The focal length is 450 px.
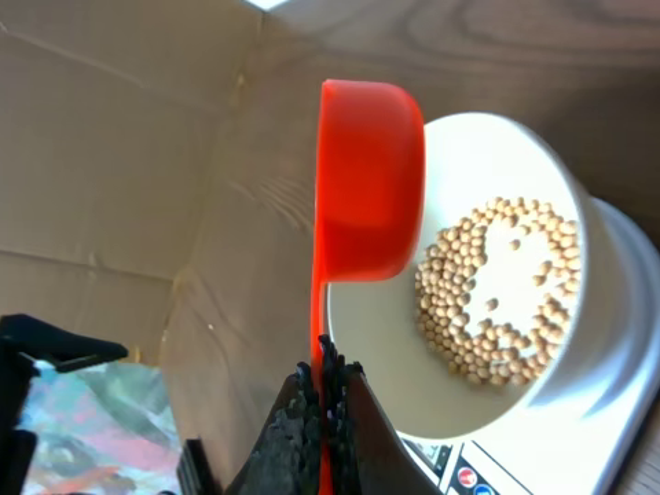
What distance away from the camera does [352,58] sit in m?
0.55

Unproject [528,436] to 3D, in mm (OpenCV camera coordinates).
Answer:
(110, 105, 250)

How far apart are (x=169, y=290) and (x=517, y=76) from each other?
836 millimetres

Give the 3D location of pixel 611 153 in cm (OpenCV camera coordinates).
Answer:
(16.6, -5.6, 26.9)

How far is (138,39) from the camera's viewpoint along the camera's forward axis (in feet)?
2.64

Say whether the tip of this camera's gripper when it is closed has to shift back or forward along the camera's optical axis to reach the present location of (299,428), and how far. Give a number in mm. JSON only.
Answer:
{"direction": "back", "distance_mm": 21}

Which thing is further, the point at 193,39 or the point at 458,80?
the point at 193,39

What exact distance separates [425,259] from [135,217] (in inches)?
29.33

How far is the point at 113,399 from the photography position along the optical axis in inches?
38.95

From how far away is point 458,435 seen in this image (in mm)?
205

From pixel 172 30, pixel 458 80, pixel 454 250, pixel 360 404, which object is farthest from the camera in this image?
pixel 172 30

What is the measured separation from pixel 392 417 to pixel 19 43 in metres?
0.86

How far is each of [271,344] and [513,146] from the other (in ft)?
1.37

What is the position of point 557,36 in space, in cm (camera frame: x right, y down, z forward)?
(15.8, -14.7, 31.4)

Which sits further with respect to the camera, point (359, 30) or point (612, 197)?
point (359, 30)

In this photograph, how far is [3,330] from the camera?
304 millimetres

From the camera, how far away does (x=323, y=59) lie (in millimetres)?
614

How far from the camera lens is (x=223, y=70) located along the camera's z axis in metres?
0.89

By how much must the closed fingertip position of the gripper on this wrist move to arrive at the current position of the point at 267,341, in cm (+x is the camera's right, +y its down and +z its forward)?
(-7.7, 8.7, 47.8)

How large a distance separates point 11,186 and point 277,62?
0.53m

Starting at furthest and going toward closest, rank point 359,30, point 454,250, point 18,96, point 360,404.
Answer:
point 18,96
point 359,30
point 454,250
point 360,404

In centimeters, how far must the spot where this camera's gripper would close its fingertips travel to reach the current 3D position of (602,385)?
18.0

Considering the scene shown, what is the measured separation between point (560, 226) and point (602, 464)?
0.389ft

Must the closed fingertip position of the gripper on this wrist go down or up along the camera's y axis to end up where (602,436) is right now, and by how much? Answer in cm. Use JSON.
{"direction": "down", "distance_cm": 5.8}

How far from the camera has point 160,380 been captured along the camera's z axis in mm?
1027

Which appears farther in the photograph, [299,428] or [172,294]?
[172,294]

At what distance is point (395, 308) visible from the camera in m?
0.31
